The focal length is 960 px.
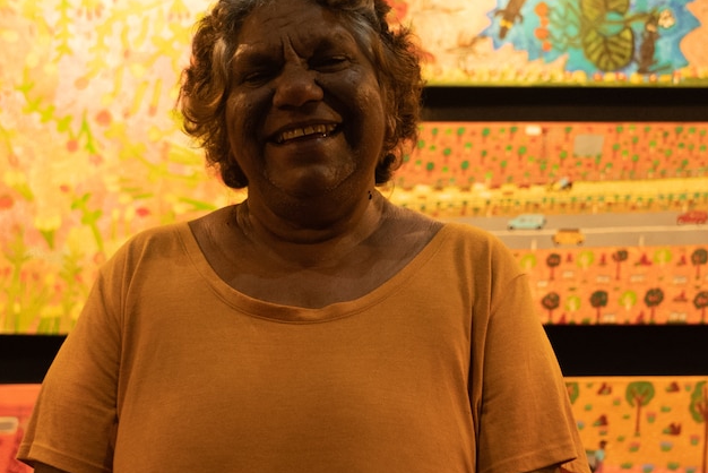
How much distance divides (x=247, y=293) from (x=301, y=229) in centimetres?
9

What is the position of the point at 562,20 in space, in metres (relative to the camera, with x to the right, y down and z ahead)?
(0.38, -0.39, 1.73)

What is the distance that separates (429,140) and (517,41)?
241 mm

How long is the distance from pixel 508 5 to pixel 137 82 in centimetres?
68

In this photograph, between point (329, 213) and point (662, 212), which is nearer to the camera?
point (329, 213)

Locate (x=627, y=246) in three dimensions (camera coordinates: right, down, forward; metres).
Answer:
(0.49, 0.02, 1.70)

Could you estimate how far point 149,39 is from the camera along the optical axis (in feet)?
5.64

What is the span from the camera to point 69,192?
1.69m

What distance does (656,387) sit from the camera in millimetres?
1683

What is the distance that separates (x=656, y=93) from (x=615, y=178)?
0.64ft

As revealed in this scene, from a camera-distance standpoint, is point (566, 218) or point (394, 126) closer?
point (394, 126)

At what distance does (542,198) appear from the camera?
1.71 metres

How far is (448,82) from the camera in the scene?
1.72 m

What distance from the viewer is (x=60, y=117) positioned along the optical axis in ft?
5.58

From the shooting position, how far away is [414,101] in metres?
1.12

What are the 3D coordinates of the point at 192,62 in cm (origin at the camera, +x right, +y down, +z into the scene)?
(-19, -20, 113)

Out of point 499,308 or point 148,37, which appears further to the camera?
point 148,37

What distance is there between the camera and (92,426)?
94 cm

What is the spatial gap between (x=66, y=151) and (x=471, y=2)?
768 mm

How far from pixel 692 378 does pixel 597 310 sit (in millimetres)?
207

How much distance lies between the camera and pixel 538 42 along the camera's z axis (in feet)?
5.68
